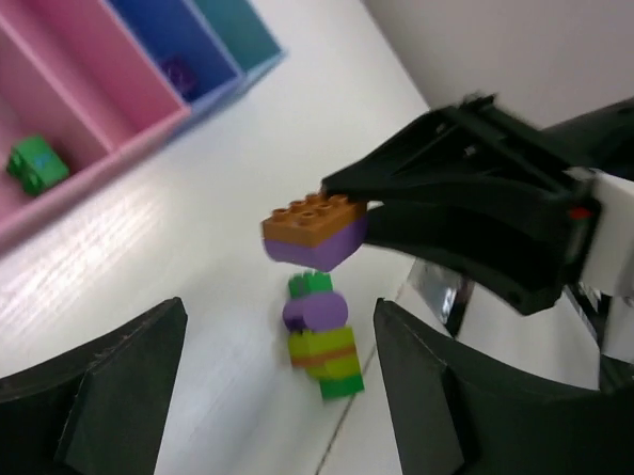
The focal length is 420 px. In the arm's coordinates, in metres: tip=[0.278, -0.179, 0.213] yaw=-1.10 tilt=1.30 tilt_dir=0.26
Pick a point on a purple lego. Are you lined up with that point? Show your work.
Purple lego: at (325, 256)
Spot straight below the gripper: (114, 362)
Gap right in the picture ≈ 0.049 m
Gap up in the picture ≈ 0.038 m
Picture right, in the arm's axes = (cos(yaw), sin(yaw)) = (cos(-1.10), sin(-1.10)) = (0.454, -0.891)
Picture up, in the arm's axes = (-sin(yaw), cos(yaw)) = (0.891, 0.454)
Move = gap right · picture right + gap up · picture up = 0.049 · (0.454, -0.891) + 0.038 · (0.891, 0.454) = (0.056, -0.026) m
New position = tip + move = (0.278, -0.179) + (0.056, -0.026) = (0.334, -0.205) m
Distance to move = √(0.056² + (-0.026)²) = 0.062 m
Lined up (within 0.02 m)? 0.062 ≥ 0.02, so no
